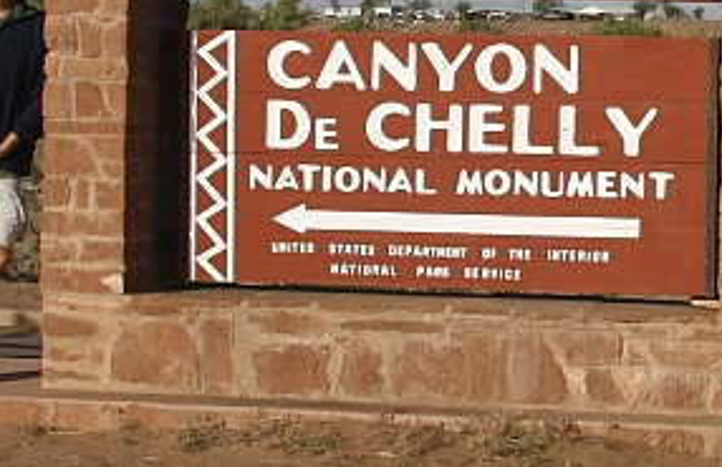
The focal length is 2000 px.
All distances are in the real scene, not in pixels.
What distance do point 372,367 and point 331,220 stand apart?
0.79 meters

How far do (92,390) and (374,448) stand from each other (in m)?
1.62

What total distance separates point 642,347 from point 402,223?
1356 mm

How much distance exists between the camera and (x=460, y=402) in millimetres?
9520

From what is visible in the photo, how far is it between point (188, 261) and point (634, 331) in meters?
2.36

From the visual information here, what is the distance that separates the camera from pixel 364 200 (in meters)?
9.84

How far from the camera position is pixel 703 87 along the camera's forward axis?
30.7ft

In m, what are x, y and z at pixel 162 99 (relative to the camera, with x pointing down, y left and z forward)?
(-0.67, 1.00, 10.12)

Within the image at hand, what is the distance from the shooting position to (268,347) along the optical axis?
9715 millimetres

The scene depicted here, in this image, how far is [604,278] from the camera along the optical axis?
9.56 m

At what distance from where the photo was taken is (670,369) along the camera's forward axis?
9.28 m

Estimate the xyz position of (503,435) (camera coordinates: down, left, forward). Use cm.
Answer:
(92, -65, 907)

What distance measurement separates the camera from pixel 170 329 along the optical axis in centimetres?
981

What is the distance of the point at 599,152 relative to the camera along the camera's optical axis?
31.2 feet

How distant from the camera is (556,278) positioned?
9.63 metres

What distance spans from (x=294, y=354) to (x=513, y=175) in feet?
4.49

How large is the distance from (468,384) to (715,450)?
126 cm

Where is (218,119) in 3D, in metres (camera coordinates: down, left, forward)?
(-0.57, 0.71, 10.03)
